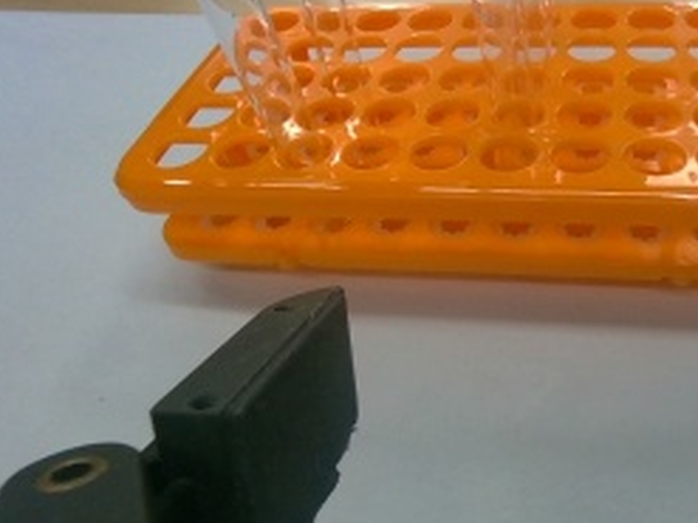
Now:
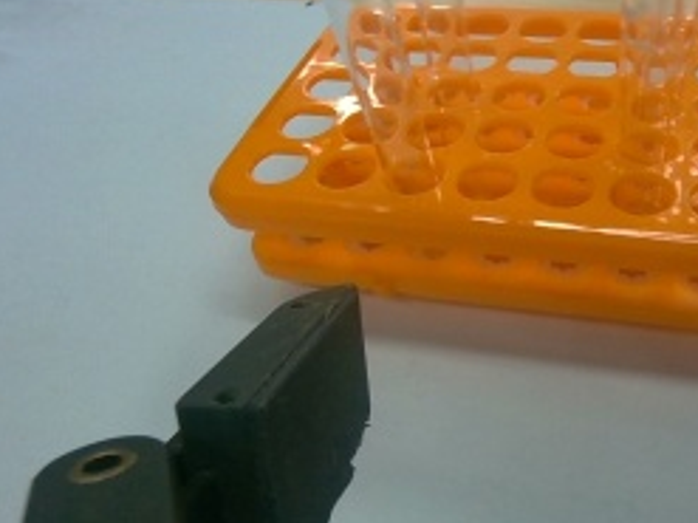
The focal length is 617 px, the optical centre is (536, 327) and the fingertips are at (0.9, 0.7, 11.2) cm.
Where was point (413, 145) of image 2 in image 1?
[304, 127]
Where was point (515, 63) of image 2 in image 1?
[403, 53]
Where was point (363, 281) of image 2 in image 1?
[268, 256]
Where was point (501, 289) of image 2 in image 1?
[397, 254]
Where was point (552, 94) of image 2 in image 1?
[434, 76]
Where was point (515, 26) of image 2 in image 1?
[404, 22]
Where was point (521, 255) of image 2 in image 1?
[408, 218]
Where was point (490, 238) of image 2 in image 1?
[378, 204]
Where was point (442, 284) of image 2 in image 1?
[341, 252]
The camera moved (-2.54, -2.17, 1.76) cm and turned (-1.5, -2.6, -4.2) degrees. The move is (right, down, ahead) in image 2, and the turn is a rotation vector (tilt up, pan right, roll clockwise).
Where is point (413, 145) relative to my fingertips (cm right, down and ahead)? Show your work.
Match in image 1: (304, 127)
Lens distortion: small
With the camera's turn undone = (304, 127) rotated by (1.5, 2.6, 4.2) degrees = (349, 97)
Disparity in x = 349 - 413 = -64 px
Pixels from centre = 349 - 536 = -187 px
Depth = (focal length × move right - pixels from centre × move ahead) / disparity = (617 × (-2.54) - (-187) × 1.76) / (-64) = (-1567.18 - (-329.12)) / (-64) = -1238.06 / (-64) = 19.3 cm
Right of the camera = (x - centre x) × depth / focal length = (413 - 536) × 19.3 / 617 = -3.8 cm
Down from the camera = (y - centre y) × depth / focal length = (145 - 327) × 19.3 / 617 = -5.7 cm
Offset = (right, down, depth) - fingertips = (-3.8, -5.7, 19.3) - (0.9, 0.7, 11.2) = (-4.7, -6.4, 8.1) cm
Would the fingertips close on that exact spot? no
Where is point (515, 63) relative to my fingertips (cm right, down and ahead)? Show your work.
Match in image 1: (403, 53)
Lens distortion: small
With the camera's turn undone = (403, 53) rotated by (1.5, 2.6, 4.2) degrees = (452, 28)
Disparity in x = 452 - 515 = -63 px
Pixels from centre = 452 - 536 = -84 px
Depth = (focal length × move right - pixels from centre × move ahead) / disparity = (617 × (-2.54) - (-84) × 1.76) / (-63) = (-1567.18 - (-147.84)) / (-63) = -1419.34 / (-63) = 22.5 cm
Right of the camera = (x - centre x) × depth / focal length = (515 - 536) × 22.5 / 617 = -0.8 cm
Down from the camera = (y - centre y) × depth / focal length = (63 - 327) × 22.5 / 617 = -9.6 cm
Offset = (right, down, depth) - fingertips = (-0.8, -9.6, 22.5) - (0.9, 0.7, 11.2) = (-1.7, -10.3, 11.3) cm
Would the fingertips close on that exact spot? no
